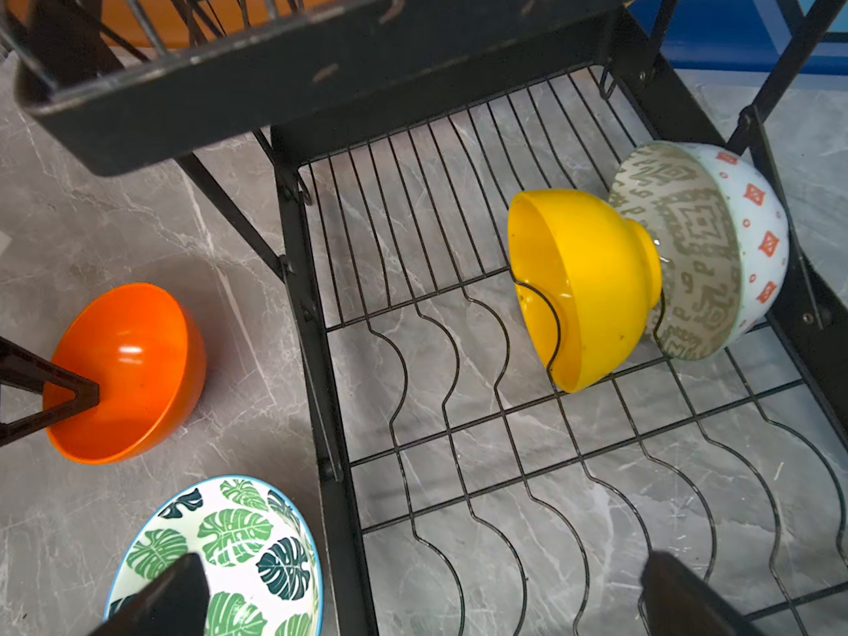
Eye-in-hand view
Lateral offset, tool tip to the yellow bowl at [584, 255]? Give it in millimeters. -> Right by 73 mm.
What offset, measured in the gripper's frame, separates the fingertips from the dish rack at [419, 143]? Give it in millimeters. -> Left by 9 mm, up by 50 mm, forward by 349 mm.
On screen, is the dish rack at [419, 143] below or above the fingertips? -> Above.
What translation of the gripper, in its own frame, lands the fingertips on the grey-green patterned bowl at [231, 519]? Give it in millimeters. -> Left by 123 mm, down by 135 mm, forward by 132 mm.
